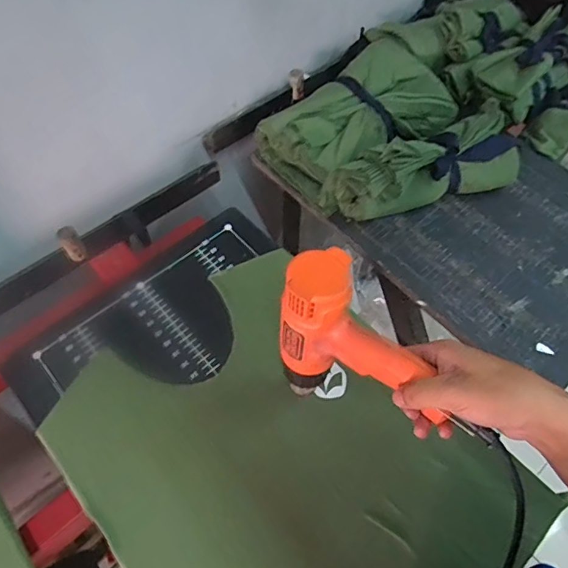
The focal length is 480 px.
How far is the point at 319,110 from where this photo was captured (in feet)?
2.465

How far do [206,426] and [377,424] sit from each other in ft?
0.681

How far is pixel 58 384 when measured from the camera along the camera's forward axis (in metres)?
0.616

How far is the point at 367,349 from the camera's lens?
1.405ft

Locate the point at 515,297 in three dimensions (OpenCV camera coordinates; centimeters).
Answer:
(33.1, 2.0, 67.7)

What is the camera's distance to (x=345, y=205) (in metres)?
0.725

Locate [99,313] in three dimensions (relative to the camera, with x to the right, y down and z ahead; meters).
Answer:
(-0.258, 0.040, 0.670)

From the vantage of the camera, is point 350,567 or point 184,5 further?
point 184,5

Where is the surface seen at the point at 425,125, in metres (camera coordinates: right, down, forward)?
(0.237, -0.266, 0.793)

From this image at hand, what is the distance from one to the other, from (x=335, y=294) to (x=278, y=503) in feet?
0.882

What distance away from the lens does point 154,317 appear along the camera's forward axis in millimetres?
653

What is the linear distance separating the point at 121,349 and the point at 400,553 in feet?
1.376

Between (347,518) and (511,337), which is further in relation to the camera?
(511,337)

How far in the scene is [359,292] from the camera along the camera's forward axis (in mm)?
1467

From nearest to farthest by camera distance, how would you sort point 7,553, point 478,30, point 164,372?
point 7,553, point 164,372, point 478,30

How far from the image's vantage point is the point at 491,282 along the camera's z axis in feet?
2.251

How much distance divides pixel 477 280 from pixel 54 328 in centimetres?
59.8

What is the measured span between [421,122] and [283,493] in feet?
1.997

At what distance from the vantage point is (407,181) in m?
0.688

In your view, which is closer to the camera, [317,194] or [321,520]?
[321,520]

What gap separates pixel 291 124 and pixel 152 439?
486 mm

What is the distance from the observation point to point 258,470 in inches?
21.65

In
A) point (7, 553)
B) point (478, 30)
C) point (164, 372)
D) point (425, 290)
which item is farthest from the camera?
point (478, 30)
